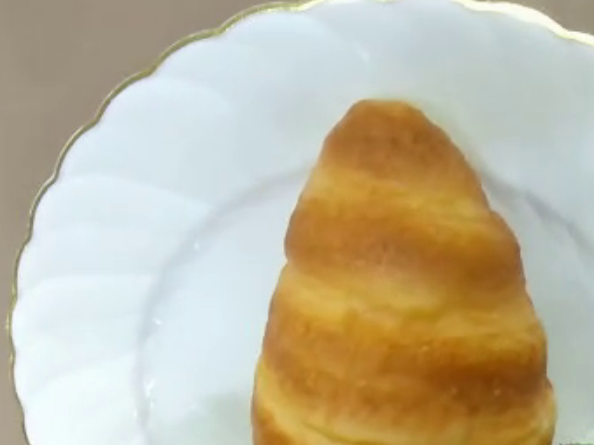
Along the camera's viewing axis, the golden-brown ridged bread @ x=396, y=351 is 4 inches out.
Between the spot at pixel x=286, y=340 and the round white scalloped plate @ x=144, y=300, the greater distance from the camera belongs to the round white scalloped plate @ x=144, y=300.
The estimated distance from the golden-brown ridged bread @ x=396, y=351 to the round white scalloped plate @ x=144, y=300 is 3 inches.
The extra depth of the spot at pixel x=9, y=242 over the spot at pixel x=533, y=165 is 2 inches.
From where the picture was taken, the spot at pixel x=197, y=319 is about 6 inches away.
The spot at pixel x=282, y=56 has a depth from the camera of 5 inches.
